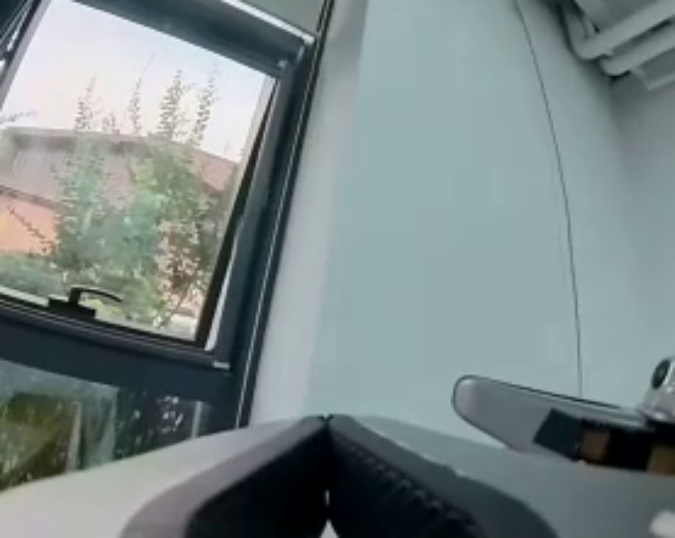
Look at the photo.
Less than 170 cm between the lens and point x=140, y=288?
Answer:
Yep.
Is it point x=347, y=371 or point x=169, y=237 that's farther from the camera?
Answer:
Point x=169, y=237 is more distant.
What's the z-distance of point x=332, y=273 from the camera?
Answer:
Estimated at 55.2 cm.
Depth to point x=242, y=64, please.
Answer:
Roughly 91.4 cm from the viewpoint.
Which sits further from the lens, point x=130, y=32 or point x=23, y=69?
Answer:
The more distant is point x=130, y=32.
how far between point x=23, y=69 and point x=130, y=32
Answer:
Somewhere around 28.9 cm.
